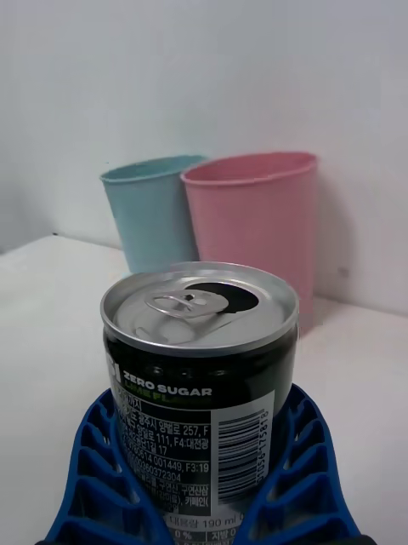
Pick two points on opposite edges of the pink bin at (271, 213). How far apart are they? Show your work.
Physical size ≈ 14.3 cm
Edge pixels: (196, 239), (314, 242)
Size in pixels = √((314 - 196)² + (242 - 239)²) = 118 px
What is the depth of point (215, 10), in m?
0.431
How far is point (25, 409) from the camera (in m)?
0.404
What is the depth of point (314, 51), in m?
0.384
